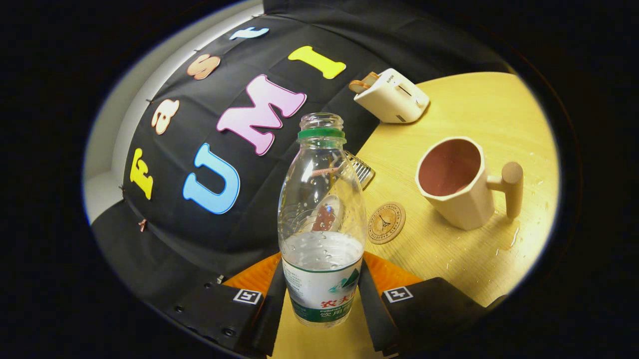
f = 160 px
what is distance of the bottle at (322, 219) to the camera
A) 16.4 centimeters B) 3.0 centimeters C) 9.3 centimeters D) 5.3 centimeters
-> C
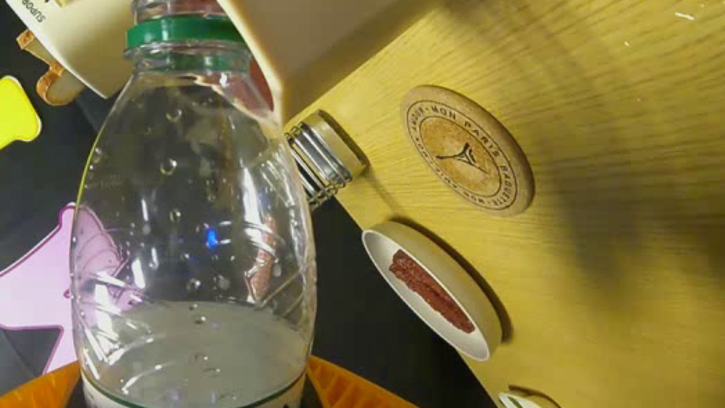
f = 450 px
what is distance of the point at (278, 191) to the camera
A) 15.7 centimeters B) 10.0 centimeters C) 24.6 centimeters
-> B
